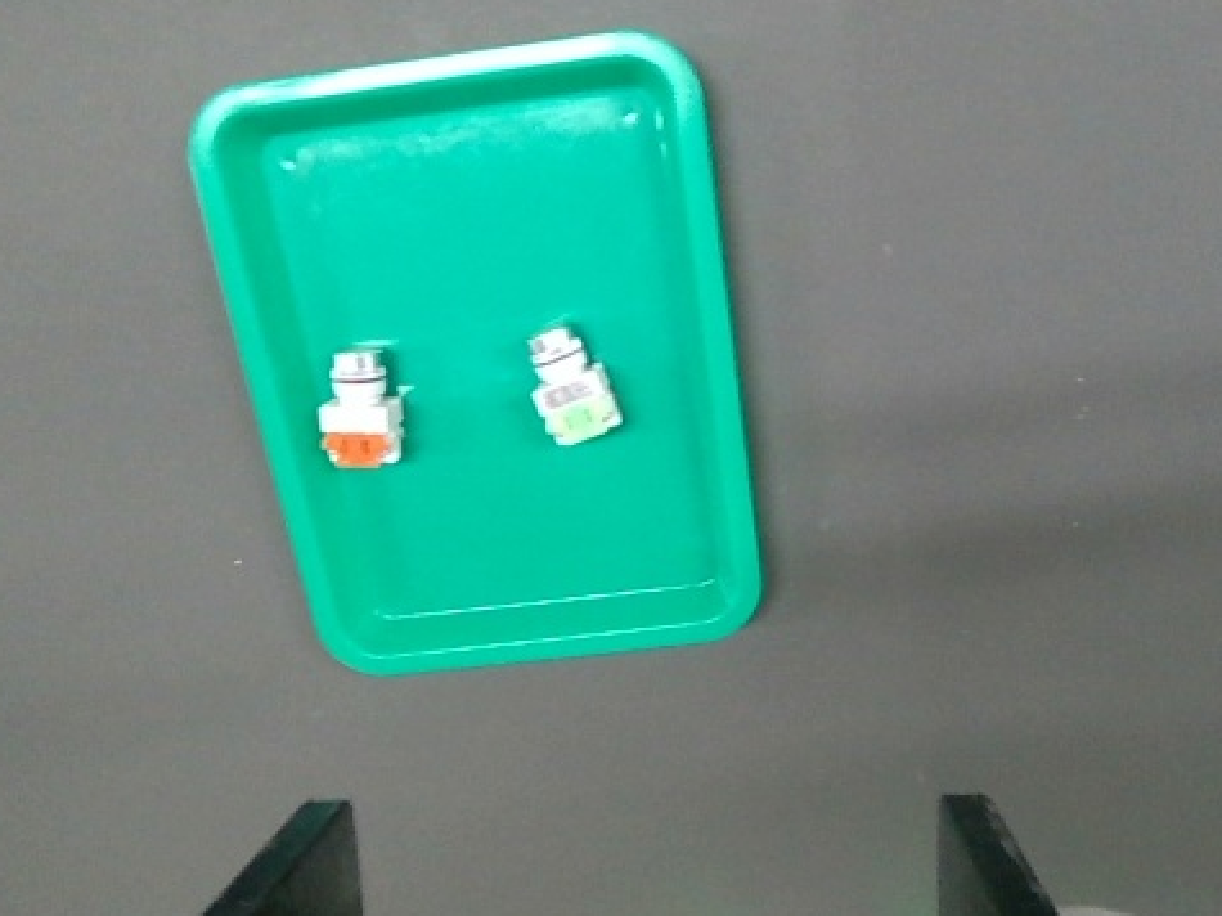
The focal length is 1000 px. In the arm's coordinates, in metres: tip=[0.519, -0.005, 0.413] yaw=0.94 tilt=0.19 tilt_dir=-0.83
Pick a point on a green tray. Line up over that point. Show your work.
Green tray: at (634, 145)
Going straight down, the gripper lands at: (722, 405)
Offset right in the image ≈ -0.045 m
Offset up in the image ≈ 0.136 m
Image right, in the arm's axes = (cos(yaw), sin(yaw)) = (cos(0.94), sin(0.94)) = (0.590, 0.808)
Image up, in the arm's axes = (-sin(yaw), cos(yaw)) = (-0.808, 0.590)
Move = offset right × image right + offset up × image up = -0.045 × (0.590, 0.808) + 0.136 × (-0.808, 0.590) = (-0.136, 0.044) m
Target = tip + move = (0.519, -0.005) + (-0.136, 0.044) = (0.383, 0.039) m
Length of the move = √((-0.136)² + 0.044²) = 0.143 m
Lined up already (within 0.02 m)? 0.143 ≥ 0.02, so no
